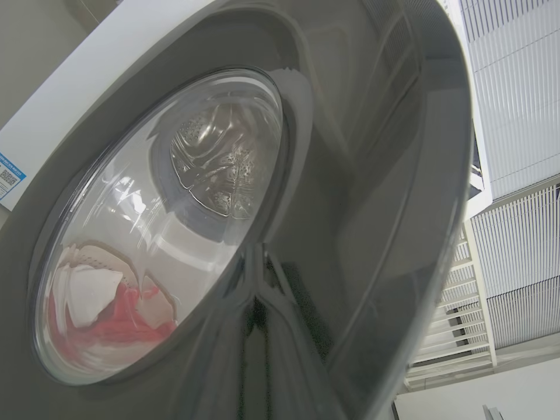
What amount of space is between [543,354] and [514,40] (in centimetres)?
219.1

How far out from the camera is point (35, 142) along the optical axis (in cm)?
42.5

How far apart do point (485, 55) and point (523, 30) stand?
162 mm

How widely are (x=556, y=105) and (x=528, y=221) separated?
63.6 cm

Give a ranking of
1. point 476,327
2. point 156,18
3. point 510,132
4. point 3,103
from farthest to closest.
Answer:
point 476,327 > point 510,132 > point 3,103 > point 156,18

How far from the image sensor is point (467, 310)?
1964 millimetres

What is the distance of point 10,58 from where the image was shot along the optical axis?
0.589m

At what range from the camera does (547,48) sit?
1.277m

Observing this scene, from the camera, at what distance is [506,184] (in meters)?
1.624

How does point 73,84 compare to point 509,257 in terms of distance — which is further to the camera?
point 509,257

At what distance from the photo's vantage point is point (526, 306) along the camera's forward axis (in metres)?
2.014

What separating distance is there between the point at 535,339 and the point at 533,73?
198.2 centimetres

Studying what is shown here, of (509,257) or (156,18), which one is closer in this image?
(156,18)

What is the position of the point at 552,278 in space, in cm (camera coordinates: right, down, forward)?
(176.8, 44.5, 188.4)

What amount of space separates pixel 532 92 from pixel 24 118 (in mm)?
1892

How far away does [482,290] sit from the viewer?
1.805 meters

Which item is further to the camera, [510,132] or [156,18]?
[510,132]

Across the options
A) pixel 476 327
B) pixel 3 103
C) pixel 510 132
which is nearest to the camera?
pixel 3 103

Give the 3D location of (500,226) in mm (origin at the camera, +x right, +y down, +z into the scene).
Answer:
(1265, 97, 1698)

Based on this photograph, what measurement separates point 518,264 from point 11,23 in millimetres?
2588

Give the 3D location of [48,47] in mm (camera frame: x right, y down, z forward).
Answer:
(-601, -428, 683)

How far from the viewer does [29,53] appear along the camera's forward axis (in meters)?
0.634

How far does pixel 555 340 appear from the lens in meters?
2.119
